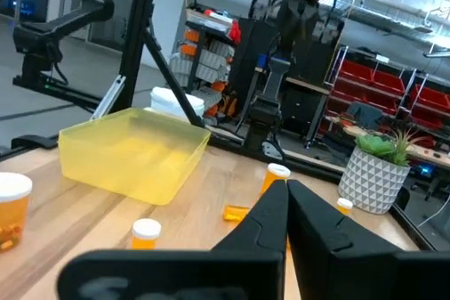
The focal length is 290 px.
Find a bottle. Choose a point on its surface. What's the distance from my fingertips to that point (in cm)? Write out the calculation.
Where the fingertips would meet: pixel (284, 190), depth ≈ 10.9 cm
Bottle: pixel (147, 227), depth ≈ 28.2 cm
Ahead = object depth - fingertip depth = 28.2 - 10.9 = 17.3 cm
Right of the fingertips ≈ -11.8 cm
Down from the fingertips ≈ 6.6 cm
Distance = √(ahead² + right² + down²) = √(17.3² + (-11.8)² + 6.6²) = 22.0 cm
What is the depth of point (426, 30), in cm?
458.9
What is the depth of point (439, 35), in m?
4.557
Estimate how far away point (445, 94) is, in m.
4.147
